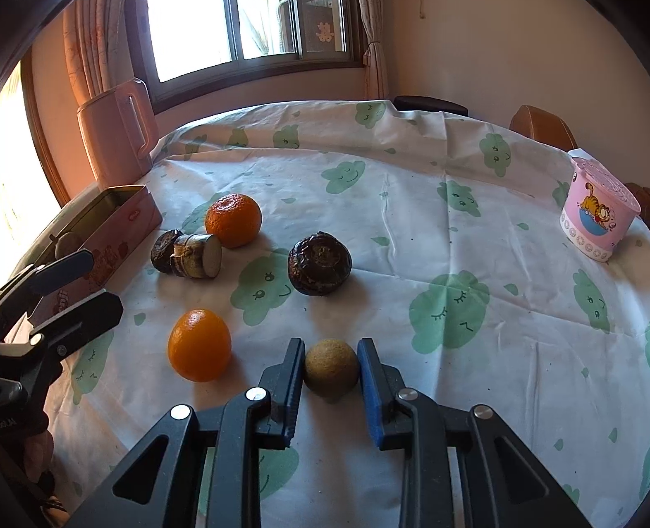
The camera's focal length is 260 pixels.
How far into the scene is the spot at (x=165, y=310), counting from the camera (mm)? ~156 millimeters
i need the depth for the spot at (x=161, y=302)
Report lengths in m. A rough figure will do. ~0.16 meters
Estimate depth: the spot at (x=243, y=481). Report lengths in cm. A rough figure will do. ~4 centimeters
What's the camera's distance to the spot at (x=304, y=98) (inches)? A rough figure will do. ~58 inches
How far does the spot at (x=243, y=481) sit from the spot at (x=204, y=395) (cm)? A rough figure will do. ~9 centimeters
